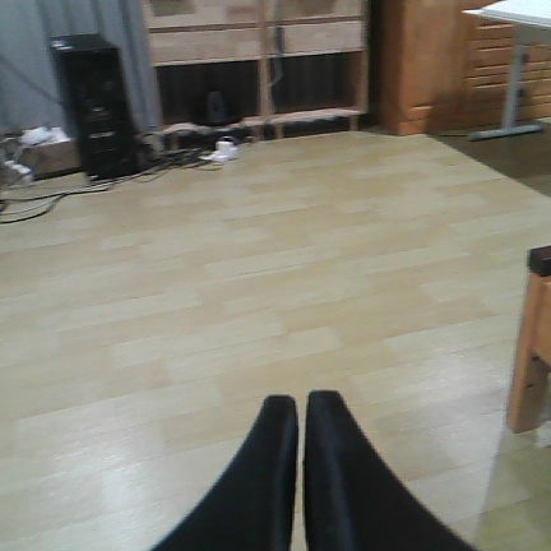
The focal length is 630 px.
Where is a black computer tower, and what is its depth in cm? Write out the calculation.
Pixel: (88, 63)
Endpoints: (65, 111), (127, 99)
Apparent size = sqrt((127 - 65)^2 + (111 - 99)^2) = 63 px
True size ≈ 27.2 cm
Depth = focal length * true size / apparent size = 630 * 27.2 / 63 = 272.0 cm
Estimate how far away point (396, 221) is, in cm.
246.5
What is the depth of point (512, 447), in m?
1.373
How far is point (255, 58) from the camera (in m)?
3.249
